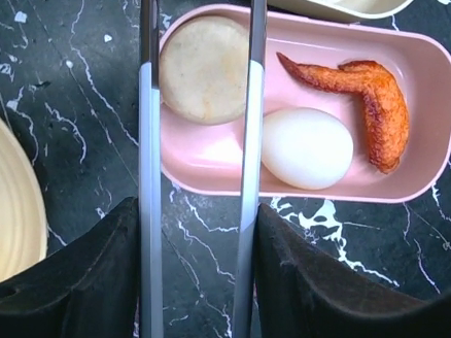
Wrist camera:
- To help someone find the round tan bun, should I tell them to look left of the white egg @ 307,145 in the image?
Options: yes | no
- yes
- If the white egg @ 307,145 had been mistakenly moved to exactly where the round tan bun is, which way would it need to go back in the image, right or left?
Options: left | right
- right
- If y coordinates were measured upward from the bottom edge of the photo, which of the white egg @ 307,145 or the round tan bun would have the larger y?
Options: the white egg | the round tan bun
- the round tan bun
